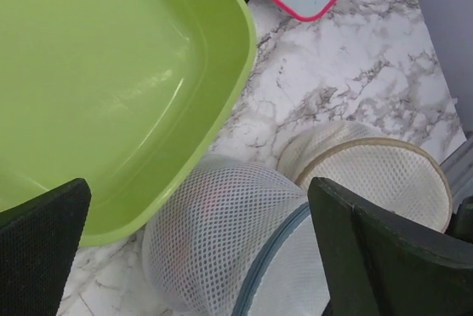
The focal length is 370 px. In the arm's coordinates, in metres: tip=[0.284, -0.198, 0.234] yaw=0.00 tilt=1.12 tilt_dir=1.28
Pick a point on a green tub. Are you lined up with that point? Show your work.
Green tub: pixel (54, 46)
Where the gripper would land if lowered vertically: (83, 196)
Error right in the image ≈ -0.034 m
Error up in the image ≈ 0.134 m
Image right, in the arm's axes = (cos(yaw), sin(yaw)) = (cos(0.00), sin(0.00)) = (1.000, 0.000)
Image up, in the arm's axes = (-sin(yaw), cos(yaw)) = (0.000, 1.000)
Move = error right * image right + error up * image up = -0.034 * (1.000, 0.000) + 0.134 * (0.000, 1.000) = (-0.034, 0.134) m
Target = tip + move = (0.284, -0.198) + (-0.034, 0.134) = (0.250, -0.064) m
Length of the move = sqrt((-0.034)^2 + 0.134^2) = 0.138 m
Lined up (within 0.02 m)? 0.138 >= 0.02, so no
